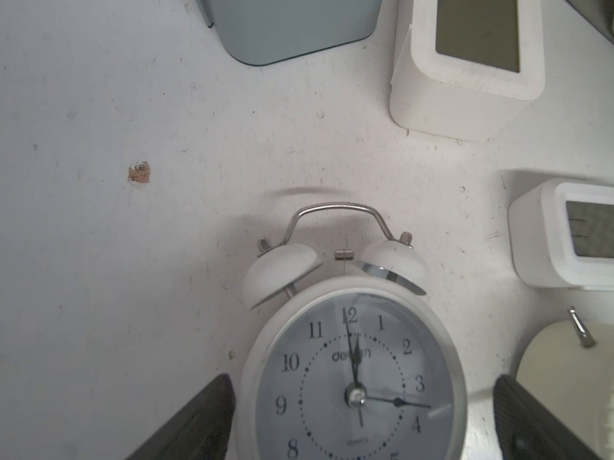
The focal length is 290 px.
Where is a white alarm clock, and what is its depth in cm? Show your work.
Location: (595, 237)
Endpoints: (594, 289), (600, 184)
Span in the image = √((600 - 594)² + (289 - 184)²) = 105 px
Physical span ≈ 5.6 cm
Distance = focal length × physical span / span in the image = 290 × 5.6 / 105 = 15.5 cm
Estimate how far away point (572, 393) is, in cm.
12.6
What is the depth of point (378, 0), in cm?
17.1
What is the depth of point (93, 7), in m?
0.172
